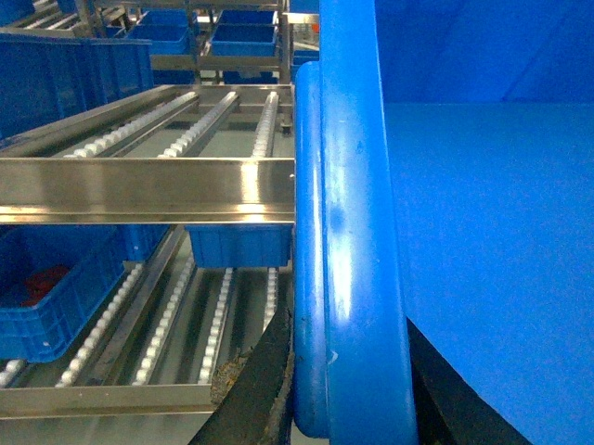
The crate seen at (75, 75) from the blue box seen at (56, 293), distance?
About 20.6 inches, straight-line.
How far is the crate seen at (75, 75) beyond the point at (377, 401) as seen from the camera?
The gap is 32.0 inches.
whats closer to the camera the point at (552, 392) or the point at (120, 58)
The point at (552, 392), I think.
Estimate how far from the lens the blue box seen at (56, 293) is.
Close to 35.8 inches.
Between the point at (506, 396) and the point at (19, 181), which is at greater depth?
The point at (19, 181), by depth.
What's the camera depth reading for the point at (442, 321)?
Estimated at 9.0 inches.
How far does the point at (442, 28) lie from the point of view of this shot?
Roughly 8.4 inches from the viewpoint.
